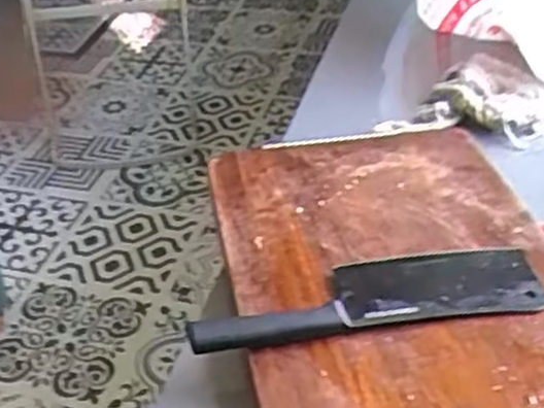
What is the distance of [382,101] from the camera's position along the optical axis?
4.524ft

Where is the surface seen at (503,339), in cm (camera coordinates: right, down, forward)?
(17.2, 10.3, 62.8)

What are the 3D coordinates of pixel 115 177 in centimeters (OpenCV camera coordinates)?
(-46.5, -7.8, 233.6)

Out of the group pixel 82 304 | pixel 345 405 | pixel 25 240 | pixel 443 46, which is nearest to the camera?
pixel 345 405

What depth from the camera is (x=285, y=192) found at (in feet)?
2.57

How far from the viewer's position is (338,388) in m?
0.59

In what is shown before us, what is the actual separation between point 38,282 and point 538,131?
1399mm

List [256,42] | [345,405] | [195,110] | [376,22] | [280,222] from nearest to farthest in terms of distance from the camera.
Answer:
1. [345,405]
2. [280,222]
3. [376,22]
4. [195,110]
5. [256,42]

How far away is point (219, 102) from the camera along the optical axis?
2610mm

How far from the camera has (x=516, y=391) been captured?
0.59 meters

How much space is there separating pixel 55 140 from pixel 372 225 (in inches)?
74.42

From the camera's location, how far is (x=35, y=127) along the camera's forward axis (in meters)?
2.42

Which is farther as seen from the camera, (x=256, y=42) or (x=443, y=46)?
(x=256, y=42)

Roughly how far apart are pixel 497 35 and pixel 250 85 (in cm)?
170.8

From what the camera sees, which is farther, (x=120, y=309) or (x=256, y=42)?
(x=256, y=42)

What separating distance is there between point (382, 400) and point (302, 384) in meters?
0.06

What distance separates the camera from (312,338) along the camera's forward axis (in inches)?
24.47

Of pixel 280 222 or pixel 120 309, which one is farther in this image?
pixel 120 309

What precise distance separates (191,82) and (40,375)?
4.533ft

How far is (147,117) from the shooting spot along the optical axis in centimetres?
266.3

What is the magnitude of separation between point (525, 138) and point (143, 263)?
1266mm

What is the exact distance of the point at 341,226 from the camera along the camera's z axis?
2.411 feet

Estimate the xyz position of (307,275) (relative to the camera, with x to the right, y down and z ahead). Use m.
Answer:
(0.029, 0.061, 0.680)
